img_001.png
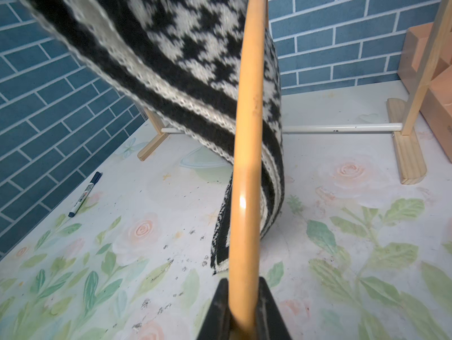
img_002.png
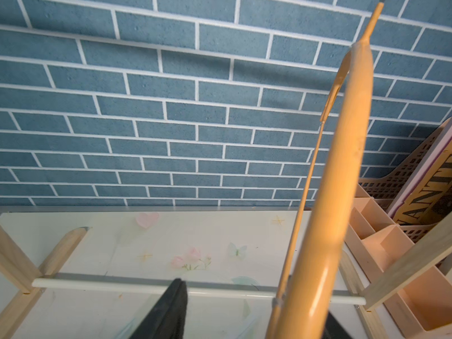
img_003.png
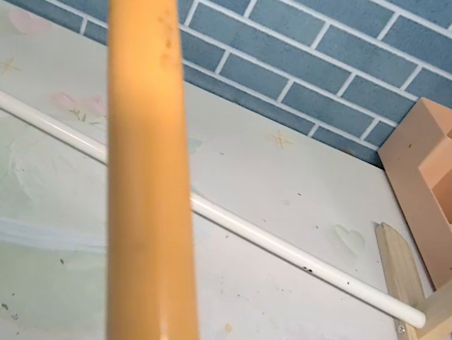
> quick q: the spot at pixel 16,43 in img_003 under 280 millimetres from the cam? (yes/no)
No
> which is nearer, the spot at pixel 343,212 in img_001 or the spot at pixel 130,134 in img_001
The spot at pixel 343,212 in img_001
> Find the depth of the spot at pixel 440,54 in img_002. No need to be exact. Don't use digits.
Three hundred seventy-seven millimetres
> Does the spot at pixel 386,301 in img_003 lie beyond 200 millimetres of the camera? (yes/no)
Yes
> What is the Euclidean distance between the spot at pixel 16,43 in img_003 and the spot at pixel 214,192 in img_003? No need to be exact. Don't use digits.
Two hundred seventy-one millimetres
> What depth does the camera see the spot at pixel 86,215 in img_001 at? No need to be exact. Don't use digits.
Four hundred sixty-one millimetres
